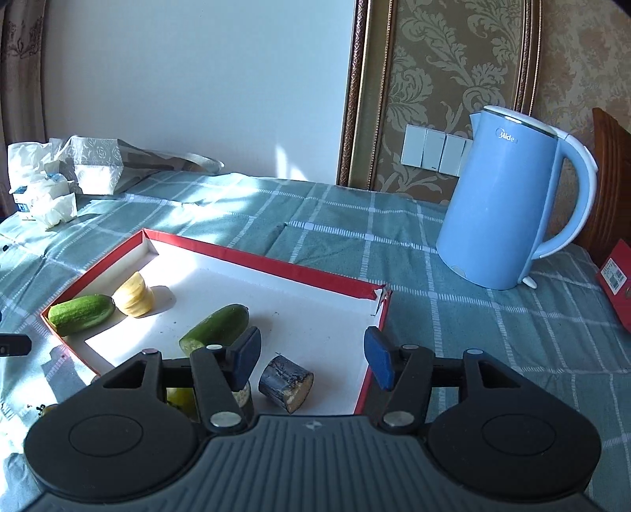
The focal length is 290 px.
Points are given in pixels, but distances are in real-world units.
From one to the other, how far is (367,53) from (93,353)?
642 millimetres

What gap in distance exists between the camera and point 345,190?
0.58 metres

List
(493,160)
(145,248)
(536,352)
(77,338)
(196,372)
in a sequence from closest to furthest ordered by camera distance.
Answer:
(196,372) → (77,338) → (536,352) → (493,160) → (145,248)

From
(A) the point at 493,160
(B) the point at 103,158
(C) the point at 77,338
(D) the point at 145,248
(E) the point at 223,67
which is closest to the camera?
(C) the point at 77,338

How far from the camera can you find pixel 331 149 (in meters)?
0.65

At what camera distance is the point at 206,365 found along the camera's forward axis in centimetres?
8.1

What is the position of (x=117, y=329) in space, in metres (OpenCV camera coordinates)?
(-0.199, 0.068, 0.248)

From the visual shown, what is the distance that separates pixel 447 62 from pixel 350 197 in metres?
0.36

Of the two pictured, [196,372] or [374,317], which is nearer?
[196,372]

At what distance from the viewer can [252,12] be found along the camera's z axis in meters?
0.49

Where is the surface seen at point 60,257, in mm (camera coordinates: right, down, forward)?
(-386, -8, 328)

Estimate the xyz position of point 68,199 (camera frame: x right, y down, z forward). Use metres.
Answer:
(-0.449, -0.116, 0.393)

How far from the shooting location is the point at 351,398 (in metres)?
0.22

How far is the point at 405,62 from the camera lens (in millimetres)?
470

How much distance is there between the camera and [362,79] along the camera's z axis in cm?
50.0

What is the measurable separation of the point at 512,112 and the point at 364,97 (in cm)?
33.5

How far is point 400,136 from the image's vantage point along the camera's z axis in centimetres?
56.1

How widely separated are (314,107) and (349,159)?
6.01 inches

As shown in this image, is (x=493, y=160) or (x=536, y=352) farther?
(x=493, y=160)

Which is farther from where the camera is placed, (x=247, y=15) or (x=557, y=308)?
(x=247, y=15)

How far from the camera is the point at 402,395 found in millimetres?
67

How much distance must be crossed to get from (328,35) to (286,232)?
1.495ft

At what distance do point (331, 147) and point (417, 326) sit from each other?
48.9cm
